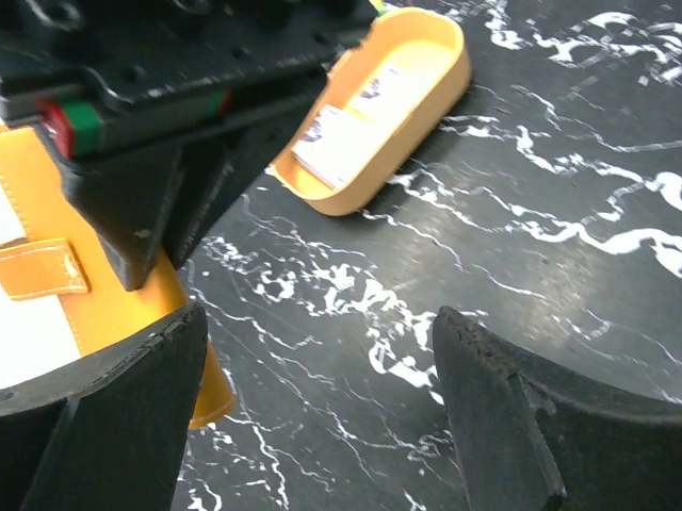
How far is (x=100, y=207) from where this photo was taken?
87 mm

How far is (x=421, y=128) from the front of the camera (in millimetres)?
378

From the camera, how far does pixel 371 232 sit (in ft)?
1.273

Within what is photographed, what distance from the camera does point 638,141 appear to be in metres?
0.319

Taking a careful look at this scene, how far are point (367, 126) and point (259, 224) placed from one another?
0.139 metres

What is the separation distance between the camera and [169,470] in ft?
0.368

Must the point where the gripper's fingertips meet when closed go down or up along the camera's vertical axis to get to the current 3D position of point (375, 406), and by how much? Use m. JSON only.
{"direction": "down", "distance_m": 0.090}

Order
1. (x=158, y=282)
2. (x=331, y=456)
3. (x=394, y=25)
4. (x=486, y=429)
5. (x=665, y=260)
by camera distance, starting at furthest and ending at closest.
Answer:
1. (x=394, y=25)
2. (x=331, y=456)
3. (x=665, y=260)
4. (x=158, y=282)
5. (x=486, y=429)

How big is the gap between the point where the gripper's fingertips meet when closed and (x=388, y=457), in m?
0.210

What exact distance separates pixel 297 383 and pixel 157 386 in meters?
0.274

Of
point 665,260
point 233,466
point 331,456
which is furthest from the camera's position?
point 233,466

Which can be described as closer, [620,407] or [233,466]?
[620,407]

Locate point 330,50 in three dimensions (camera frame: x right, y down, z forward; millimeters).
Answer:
(-2, -40, 91)

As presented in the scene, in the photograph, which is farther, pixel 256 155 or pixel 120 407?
pixel 256 155

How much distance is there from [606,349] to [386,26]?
319mm

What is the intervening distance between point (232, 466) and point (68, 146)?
35.6cm

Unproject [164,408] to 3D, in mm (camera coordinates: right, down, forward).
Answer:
(-43, 37, 109)

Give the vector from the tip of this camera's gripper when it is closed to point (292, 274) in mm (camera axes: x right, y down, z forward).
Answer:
(-36, -3, 260)

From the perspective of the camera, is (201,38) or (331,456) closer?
(201,38)

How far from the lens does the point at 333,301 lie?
0.381m

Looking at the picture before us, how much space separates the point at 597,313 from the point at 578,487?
0.853 ft

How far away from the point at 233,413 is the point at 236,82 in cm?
35.5

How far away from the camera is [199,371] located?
0.140 metres

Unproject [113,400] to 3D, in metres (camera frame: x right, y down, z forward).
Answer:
(-0.042, 0.027, 0.082)

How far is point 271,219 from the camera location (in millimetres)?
444

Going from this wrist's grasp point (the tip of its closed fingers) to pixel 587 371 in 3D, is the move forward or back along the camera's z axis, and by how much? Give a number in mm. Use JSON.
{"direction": "forward", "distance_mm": 134}

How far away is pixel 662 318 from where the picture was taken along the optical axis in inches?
10.87
